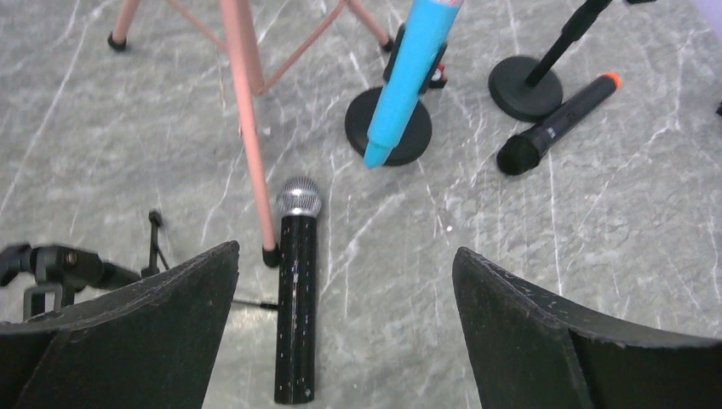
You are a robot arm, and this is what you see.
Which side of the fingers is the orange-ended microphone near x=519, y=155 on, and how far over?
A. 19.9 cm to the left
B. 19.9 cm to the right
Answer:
B
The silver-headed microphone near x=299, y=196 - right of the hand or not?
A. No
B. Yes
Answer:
A
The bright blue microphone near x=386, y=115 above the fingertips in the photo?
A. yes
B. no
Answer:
A
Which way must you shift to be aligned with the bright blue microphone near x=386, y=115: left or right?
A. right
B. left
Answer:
A
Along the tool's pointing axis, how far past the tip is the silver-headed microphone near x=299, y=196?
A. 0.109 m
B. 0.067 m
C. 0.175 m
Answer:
C
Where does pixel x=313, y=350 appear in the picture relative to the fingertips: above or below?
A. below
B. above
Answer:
A
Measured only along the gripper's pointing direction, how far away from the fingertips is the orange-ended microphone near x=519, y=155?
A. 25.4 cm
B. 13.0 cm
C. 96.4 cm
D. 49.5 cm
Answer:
A
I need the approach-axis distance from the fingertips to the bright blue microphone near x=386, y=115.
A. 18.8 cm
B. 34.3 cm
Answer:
A
